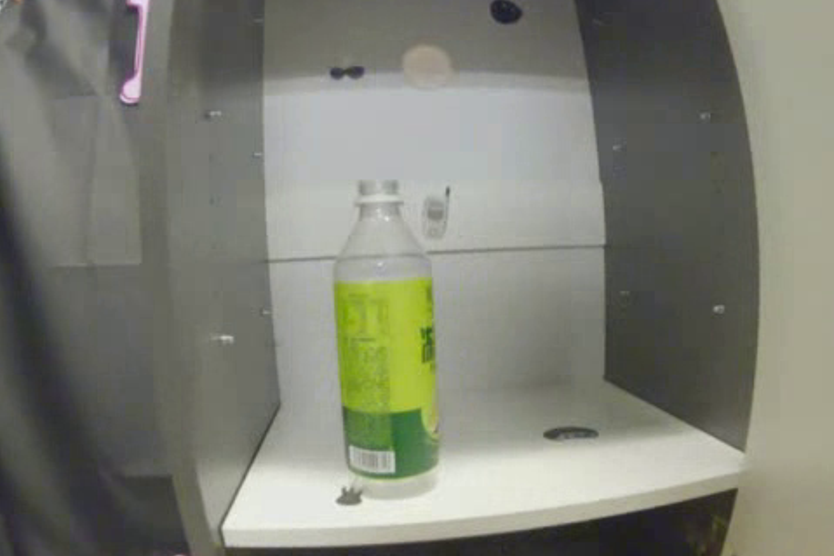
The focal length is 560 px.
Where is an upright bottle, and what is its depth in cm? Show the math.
Location: (385, 349)
Endpoints: (334, 333), (435, 329)
Size in pixels = √((435 - 334)² + (333 - 329)²) = 101 px
True size ≈ 6.1 cm
Distance = focal length · true size / size in pixels = 560 · 6.1 / 101 = 33.8 cm
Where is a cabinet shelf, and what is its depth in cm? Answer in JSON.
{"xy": [516, 488], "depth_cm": 35.1}
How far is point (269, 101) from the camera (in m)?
0.555
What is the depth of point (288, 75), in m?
0.553
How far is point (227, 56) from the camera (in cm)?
39.6
